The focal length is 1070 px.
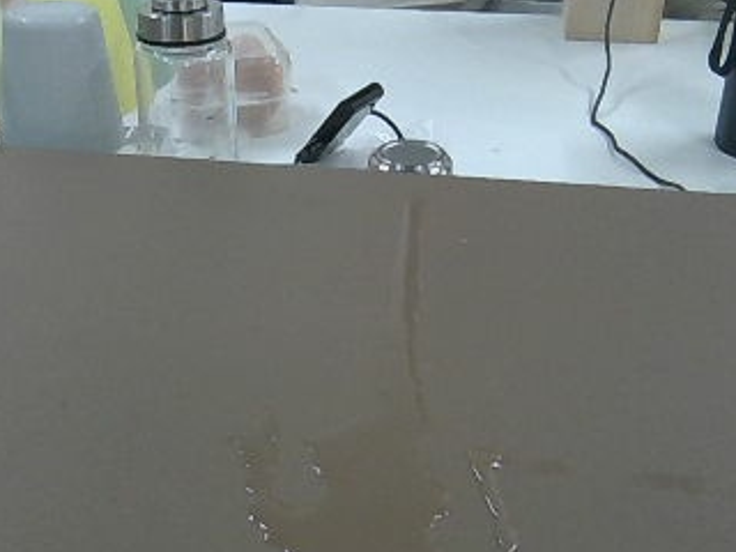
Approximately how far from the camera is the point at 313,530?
0.329m

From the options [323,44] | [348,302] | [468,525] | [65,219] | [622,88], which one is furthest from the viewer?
[323,44]

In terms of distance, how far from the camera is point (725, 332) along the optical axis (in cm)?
43.8

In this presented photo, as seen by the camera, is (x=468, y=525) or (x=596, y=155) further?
(x=596, y=155)

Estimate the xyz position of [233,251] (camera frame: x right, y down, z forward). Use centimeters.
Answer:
(-6.1, -1.1, 48.5)

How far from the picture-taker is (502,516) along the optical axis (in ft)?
1.107

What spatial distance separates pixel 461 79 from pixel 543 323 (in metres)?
0.608

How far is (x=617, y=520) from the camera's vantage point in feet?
1.108

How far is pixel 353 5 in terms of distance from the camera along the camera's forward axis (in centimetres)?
134.3

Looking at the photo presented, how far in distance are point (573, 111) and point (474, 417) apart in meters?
0.609

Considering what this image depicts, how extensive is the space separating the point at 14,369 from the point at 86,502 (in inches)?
3.41

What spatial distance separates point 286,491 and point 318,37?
2.753 ft

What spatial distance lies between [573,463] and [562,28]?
867mm

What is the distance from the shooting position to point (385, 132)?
0.866 metres

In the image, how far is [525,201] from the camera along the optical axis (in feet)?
1.778

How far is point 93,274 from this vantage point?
0.465 metres

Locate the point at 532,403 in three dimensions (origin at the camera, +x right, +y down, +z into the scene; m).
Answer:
(0.059, 0.046, 0.391)

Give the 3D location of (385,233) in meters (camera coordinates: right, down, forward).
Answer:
(0.008, -0.020, 0.506)

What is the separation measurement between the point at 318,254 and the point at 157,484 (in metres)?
0.170

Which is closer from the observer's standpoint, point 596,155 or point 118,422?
point 118,422

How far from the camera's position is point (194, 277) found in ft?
1.527

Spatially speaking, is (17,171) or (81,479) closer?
(81,479)

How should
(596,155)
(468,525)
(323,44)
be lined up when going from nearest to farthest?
(468,525), (596,155), (323,44)
